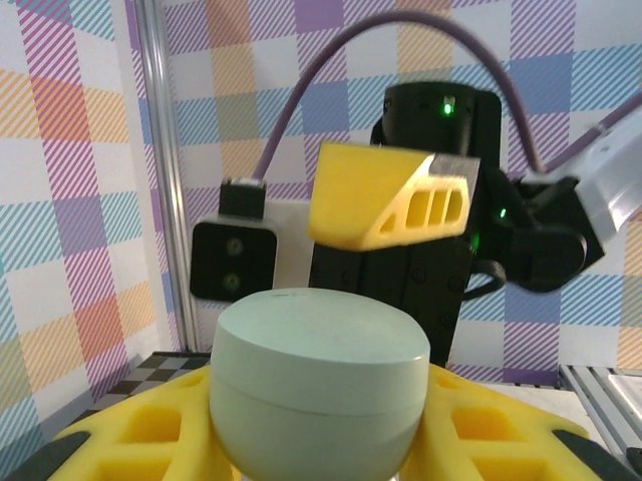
1. Find the depth of the spot at (82,261).
0.633m
2. What is the true 3D distance from the spot at (494,158) to the spot at (82,261)?
0.629m
3. Compared with the spot at (82,315), is the spot at (241,100) closer to the camera?
no
